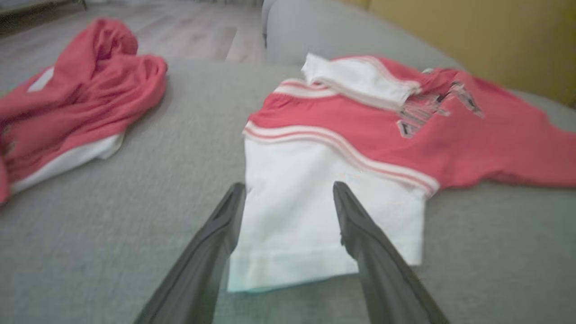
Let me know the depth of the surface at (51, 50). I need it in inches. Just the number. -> 48.4
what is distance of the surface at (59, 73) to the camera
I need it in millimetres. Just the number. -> 197
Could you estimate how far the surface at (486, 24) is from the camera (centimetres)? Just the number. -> 62.1
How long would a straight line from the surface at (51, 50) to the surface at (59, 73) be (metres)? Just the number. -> 1.711
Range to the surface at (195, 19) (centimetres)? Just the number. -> 206.3
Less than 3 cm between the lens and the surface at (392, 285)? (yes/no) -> no
